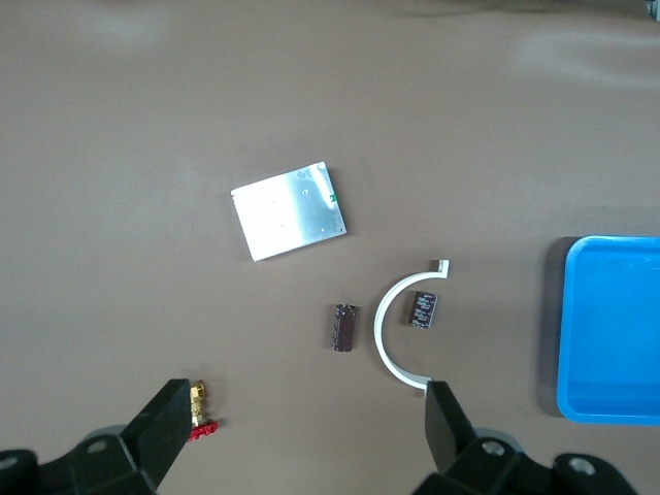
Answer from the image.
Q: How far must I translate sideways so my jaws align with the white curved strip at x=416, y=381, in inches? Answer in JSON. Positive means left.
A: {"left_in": -5.0}
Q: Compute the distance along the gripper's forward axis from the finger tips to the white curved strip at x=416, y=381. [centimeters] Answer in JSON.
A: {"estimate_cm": 38.4}
